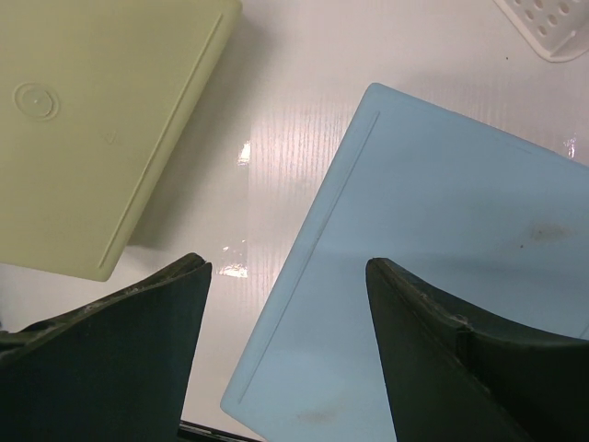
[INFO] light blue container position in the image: 442,258
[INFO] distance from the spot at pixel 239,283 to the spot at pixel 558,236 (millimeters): 261
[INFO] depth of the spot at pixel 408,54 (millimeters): 297
